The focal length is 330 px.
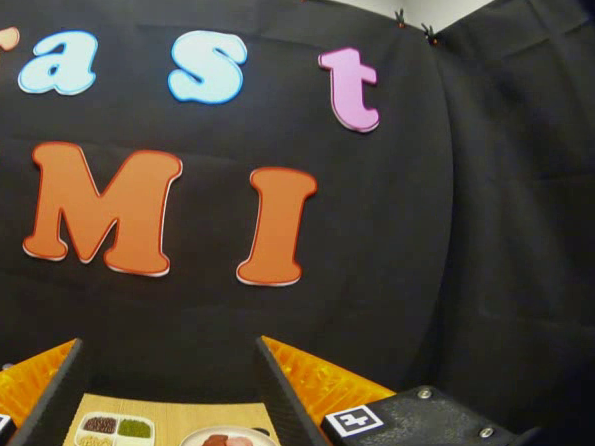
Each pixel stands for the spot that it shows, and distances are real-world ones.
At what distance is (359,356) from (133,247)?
2.241ft

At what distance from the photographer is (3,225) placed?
1.830 ft

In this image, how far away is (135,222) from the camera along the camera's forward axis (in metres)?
0.654

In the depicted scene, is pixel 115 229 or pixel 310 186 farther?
pixel 310 186

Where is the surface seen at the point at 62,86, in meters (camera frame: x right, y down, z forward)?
(-0.549, -0.400, 0.588)

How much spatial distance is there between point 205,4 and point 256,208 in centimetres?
68.5

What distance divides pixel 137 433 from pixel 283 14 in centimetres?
126.3

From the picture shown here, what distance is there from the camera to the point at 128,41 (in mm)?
642

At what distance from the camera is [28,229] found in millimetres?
582

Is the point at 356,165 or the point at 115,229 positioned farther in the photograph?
the point at 356,165

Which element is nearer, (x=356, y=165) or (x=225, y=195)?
(x=225, y=195)

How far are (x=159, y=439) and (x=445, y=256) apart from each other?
911 mm

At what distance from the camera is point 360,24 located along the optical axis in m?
0.892

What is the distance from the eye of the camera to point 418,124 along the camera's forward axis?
927 millimetres

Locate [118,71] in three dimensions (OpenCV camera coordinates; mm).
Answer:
(-407, -436, 635)

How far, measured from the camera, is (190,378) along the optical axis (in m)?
0.711

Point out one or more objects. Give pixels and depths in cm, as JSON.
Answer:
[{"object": "white divided dish", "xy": [117, 437], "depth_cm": 43.5}]

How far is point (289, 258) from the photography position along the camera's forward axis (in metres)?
0.772
